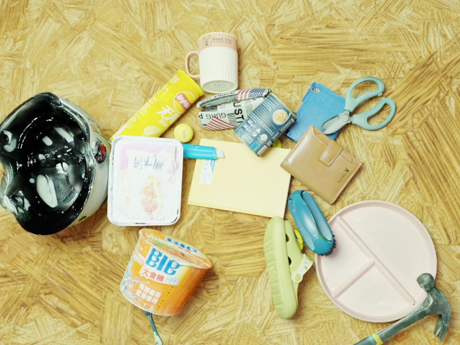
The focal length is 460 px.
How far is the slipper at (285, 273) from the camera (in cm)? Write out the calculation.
Opposite edges: (275, 216), (293, 315)
Real size across the line of sight: about 19.3 cm
Apparent size = sqrt((293 - 275)^2 + (315 - 216)^2) = 101 px
Depth = focal length * real size / apparent size = 460 * 19.3 / 101 = 87.9 cm
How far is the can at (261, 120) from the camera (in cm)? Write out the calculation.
Opposite edges: (245, 144), (284, 104)
Real size across the line of sight: about 11.1 cm
Apparent size = sqrt((284 - 245)^2 + (144 - 104)^2) = 56 px
Depth = focal length * real size / apparent size = 460 * 11.1 / 56 = 91.2 cm
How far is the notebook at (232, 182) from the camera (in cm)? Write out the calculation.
Opposite edges: (193, 170), (289, 185)
Real size across the line of sight: about 20.0 cm
Apparent size = sqrt((289 - 193)^2 + (185 - 170)^2) = 97 px
Depth = focal length * real size / apparent size = 460 * 20.0 / 97 = 94.8 cm
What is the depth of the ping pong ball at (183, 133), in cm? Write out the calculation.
Opposite edges: (173, 133), (193, 133)
Real size across the line of sight: about 4.3 cm
Apparent size = 193 - 173 = 20 px
Depth = focal length * real size / apparent size = 460 * 4.3 / 20 = 98.9 cm
